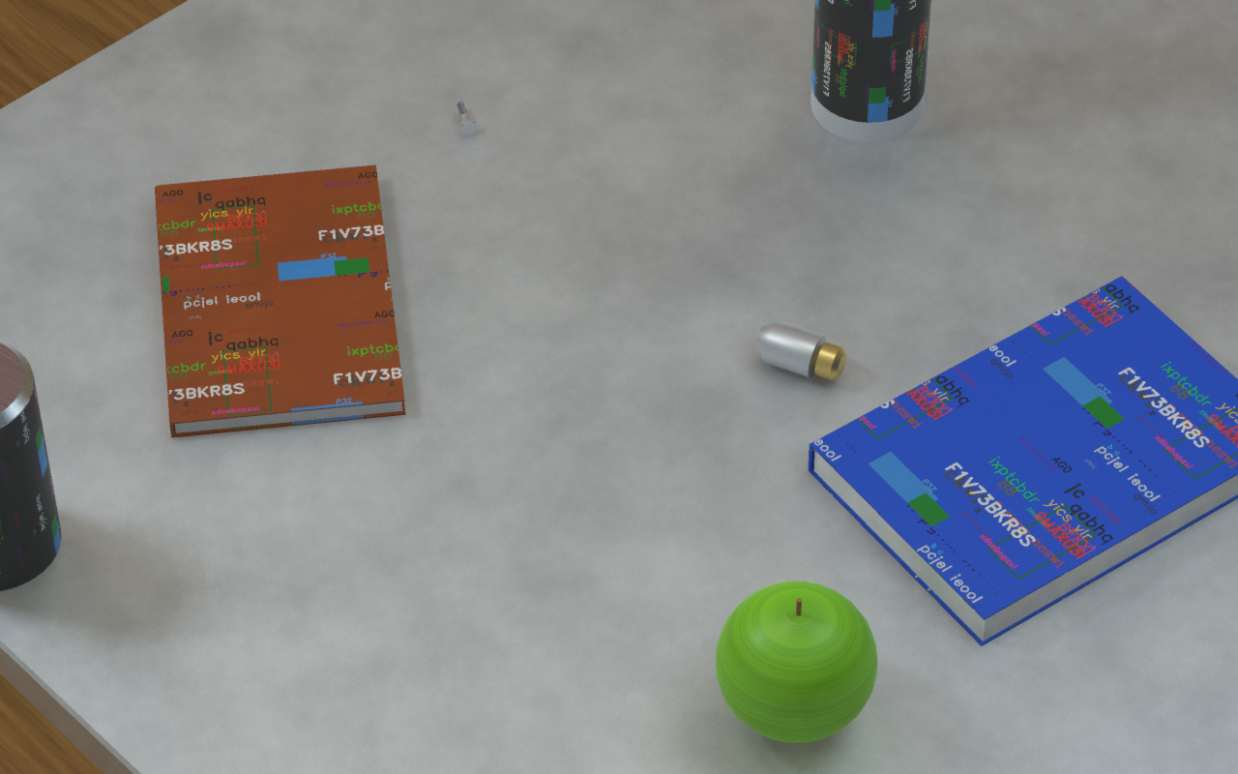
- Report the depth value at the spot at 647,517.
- 6.2 feet.
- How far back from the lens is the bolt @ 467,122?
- 6.8 feet.
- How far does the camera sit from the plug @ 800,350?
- 6.3 feet.
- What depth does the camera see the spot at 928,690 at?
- 5.9 feet.
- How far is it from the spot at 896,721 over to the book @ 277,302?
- 1.4 feet.
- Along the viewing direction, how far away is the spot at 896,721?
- 5.9 feet.
